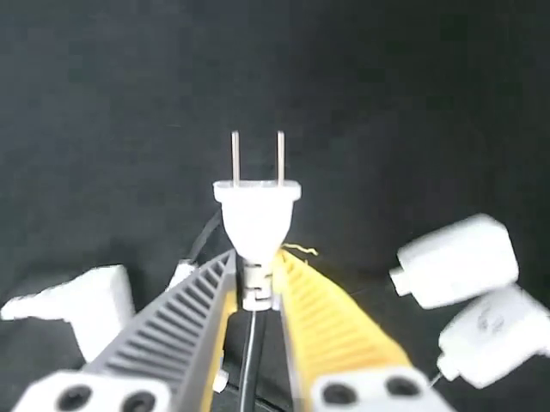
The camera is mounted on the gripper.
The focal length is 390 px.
Based on this photo, what's the distance between the plug at (256, 202) and the spot at pixel (231, 344)?
5.2 inches
Based on this photo, what's the distance between the spot at pixel (396, 87) and the spot at pixel (482, 148)?
2.0 inches
Based on this photo, what's the distance between the spot at pixel (489, 269) and the spot at pixel (292, 86)?
4.9 inches
Based on this photo, what's the distance between the spot at pixel (80, 39) and the spot at pixel (121, 356)?
6.6 inches
Give the depth of the spot at pixel (80, 39) relative to the camera.
7.5 inches
Let me know the depth of the plug at (256, 202).
4.7 inches
Which is nearer to the camera, would you say: the spot at pixel (231, 344) or the spot at pixel (482, 148)?
the spot at pixel (482, 148)
